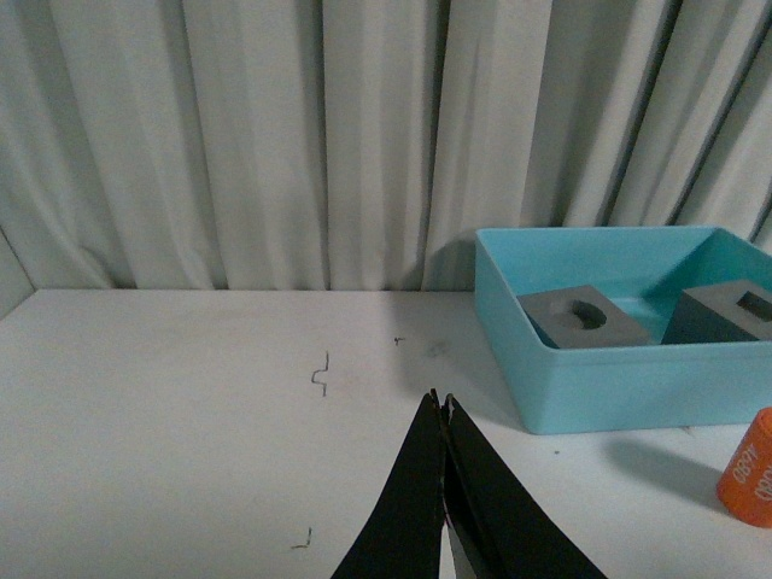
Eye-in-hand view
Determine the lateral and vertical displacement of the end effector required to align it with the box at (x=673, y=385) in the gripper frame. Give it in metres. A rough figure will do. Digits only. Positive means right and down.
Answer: 0.24, 0.20
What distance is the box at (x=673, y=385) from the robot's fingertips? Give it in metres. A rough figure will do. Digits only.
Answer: 0.39
